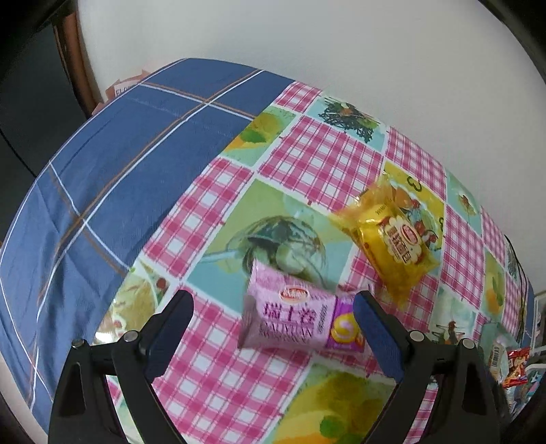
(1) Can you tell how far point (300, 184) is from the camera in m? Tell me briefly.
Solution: Roughly 0.207 m from the viewpoint.
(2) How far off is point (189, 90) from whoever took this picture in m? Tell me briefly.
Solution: Approximately 0.262 m.
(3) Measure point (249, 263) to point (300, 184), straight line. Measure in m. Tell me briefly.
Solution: Looks like 0.094 m.
